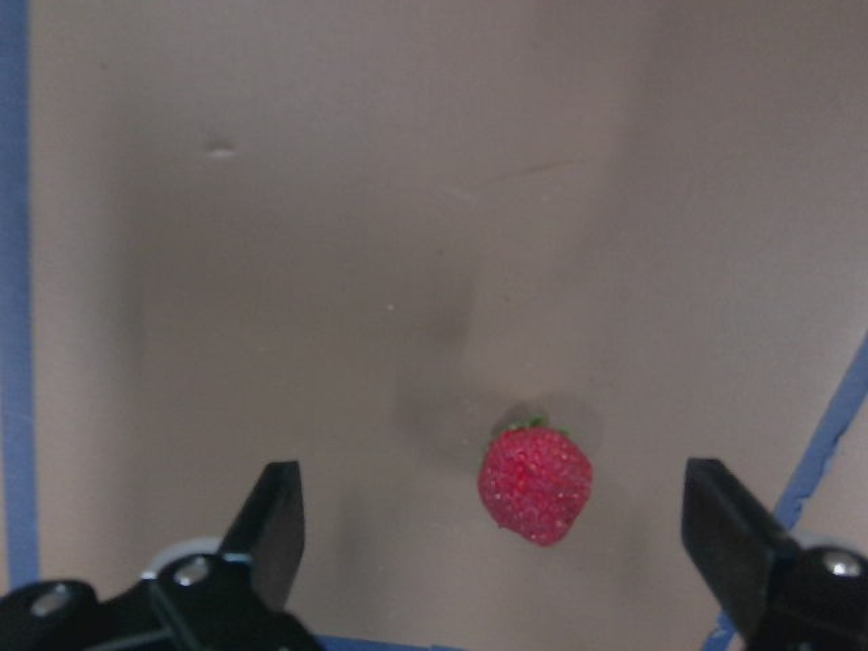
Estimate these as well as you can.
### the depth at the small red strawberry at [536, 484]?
6.6 inches

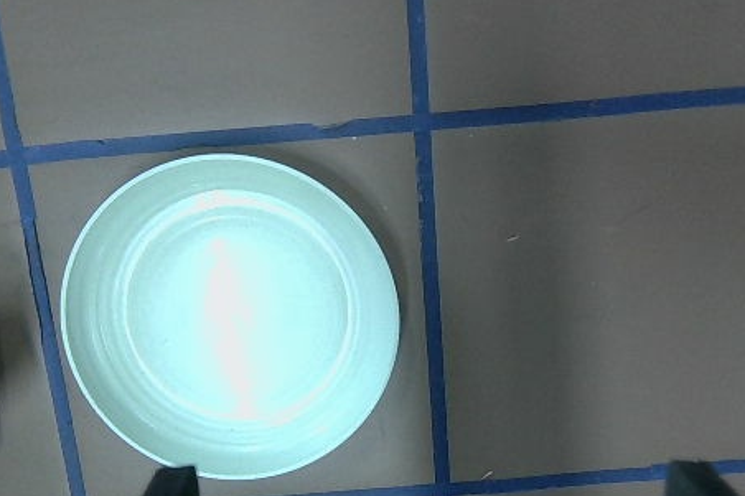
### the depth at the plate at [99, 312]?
18.1 inches

